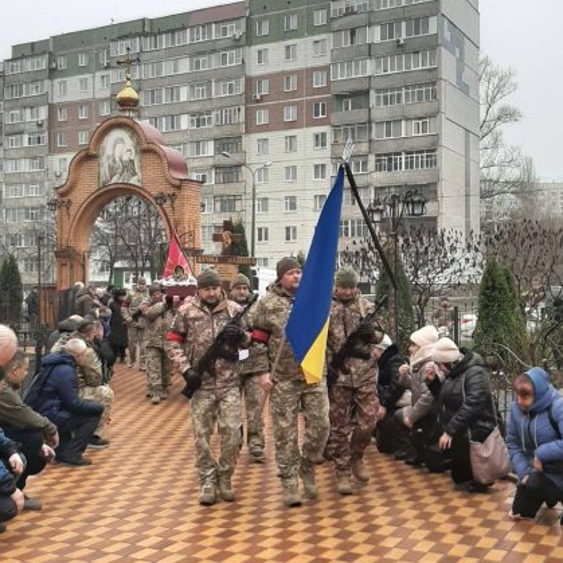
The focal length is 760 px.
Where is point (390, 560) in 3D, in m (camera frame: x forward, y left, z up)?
(5.14, -0.71, -1.84)

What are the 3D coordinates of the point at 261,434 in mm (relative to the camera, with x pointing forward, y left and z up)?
(8268, 222, -1652)

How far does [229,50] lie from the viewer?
164 feet

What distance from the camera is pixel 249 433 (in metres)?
8.19

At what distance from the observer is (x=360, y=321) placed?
6.79m

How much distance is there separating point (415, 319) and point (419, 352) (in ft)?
30.7

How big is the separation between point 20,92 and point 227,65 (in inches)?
780

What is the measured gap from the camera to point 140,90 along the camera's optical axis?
178ft

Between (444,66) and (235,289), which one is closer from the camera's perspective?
(235,289)

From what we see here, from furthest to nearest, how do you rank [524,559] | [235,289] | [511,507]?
1. [235,289]
2. [511,507]
3. [524,559]

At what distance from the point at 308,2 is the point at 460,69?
34.7 ft

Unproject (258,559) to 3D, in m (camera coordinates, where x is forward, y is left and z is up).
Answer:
(5.13, 0.16, -1.85)

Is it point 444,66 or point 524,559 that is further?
point 444,66

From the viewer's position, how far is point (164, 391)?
39.5ft

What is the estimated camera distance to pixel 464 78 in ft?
148

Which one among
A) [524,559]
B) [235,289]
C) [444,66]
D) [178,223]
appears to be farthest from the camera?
[444,66]

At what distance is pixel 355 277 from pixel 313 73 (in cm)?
4274

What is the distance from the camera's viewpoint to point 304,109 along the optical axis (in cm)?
4770

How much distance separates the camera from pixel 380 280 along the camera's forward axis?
16.4 m

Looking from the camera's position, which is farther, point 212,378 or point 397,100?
point 397,100

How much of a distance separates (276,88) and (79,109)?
17271 millimetres

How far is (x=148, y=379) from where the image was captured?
11.8 m

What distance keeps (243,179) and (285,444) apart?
44502 mm
